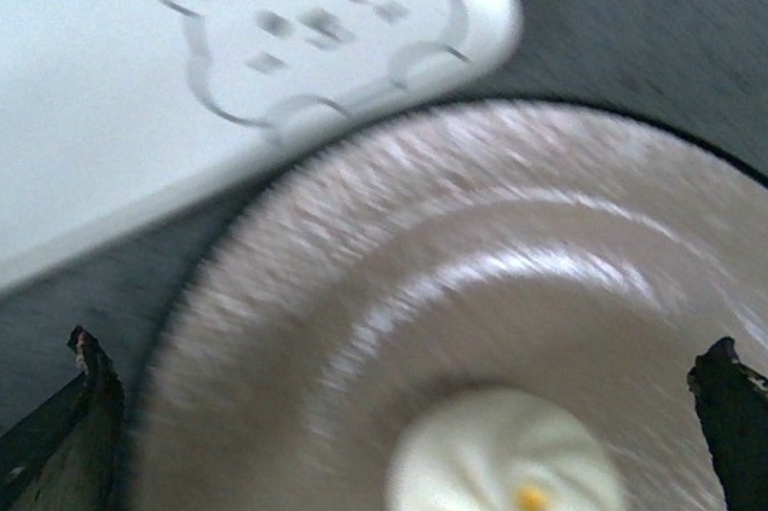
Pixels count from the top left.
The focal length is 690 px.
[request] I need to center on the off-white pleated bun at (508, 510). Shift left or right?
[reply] right
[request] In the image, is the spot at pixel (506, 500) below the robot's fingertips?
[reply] yes
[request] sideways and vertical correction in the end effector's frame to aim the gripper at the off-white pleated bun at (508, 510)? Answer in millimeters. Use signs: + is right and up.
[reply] 36, -82
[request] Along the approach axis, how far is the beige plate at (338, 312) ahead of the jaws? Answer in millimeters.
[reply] 81
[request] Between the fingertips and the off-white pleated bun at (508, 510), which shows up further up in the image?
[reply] the fingertips
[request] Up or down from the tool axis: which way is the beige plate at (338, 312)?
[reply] down
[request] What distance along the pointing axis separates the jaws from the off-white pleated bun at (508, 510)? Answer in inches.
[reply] 1.6
